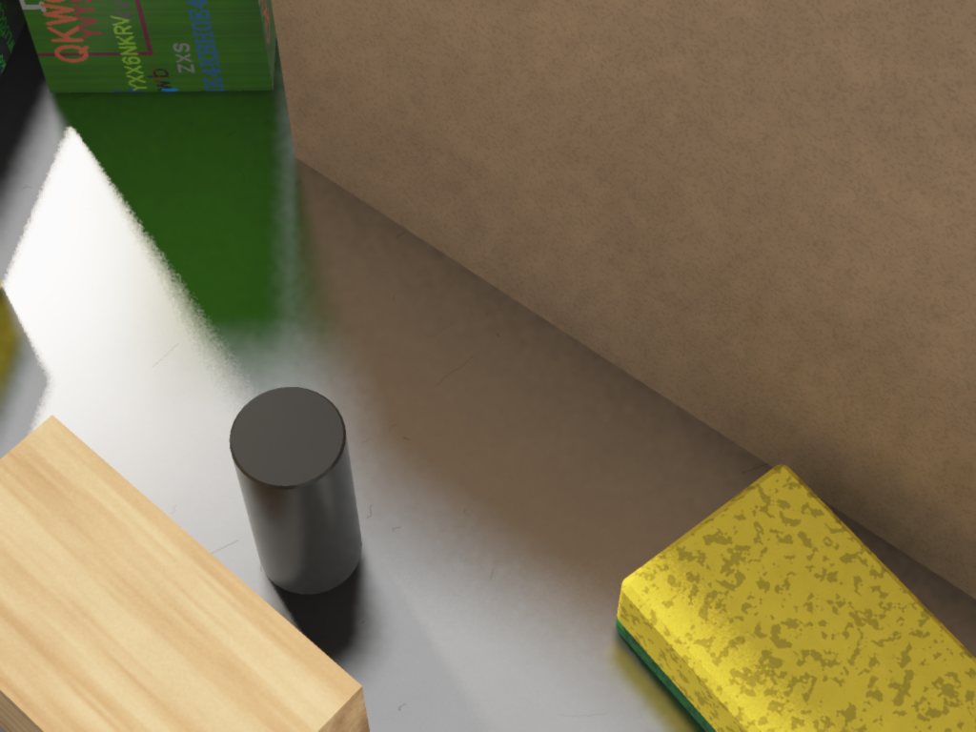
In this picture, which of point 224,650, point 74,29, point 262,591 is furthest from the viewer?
point 74,29

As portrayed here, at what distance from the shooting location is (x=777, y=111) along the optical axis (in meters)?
0.402

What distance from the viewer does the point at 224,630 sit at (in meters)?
0.414

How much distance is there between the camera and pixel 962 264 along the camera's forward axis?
15.68 inches

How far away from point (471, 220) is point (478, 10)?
9.3 centimetres

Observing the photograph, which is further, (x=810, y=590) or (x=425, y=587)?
(x=425, y=587)

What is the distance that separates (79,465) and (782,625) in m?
0.180

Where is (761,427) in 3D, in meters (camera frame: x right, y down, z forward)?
(0.076, 0.017, 0.508)

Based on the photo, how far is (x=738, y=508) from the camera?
481mm

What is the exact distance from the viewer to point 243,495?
464 mm

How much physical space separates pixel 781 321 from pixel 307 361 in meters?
0.149

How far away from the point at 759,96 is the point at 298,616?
195 mm

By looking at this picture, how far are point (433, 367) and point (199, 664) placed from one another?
0.152 metres

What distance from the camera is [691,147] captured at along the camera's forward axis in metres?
0.432

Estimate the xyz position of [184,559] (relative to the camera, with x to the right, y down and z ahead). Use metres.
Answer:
(-0.071, 0.045, 0.423)

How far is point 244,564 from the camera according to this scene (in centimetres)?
50.5

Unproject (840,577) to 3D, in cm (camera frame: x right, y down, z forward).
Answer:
(9.1, 5.5, 47.1)

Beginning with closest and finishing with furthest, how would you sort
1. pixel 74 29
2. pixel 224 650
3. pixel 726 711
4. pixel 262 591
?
pixel 224 650 < pixel 726 711 < pixel 262 591 < pixel 74 29

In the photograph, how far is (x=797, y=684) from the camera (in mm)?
457

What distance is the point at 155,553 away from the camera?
424mm

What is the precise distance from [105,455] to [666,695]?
6.83 inches

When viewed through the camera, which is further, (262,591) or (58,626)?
(262,591)
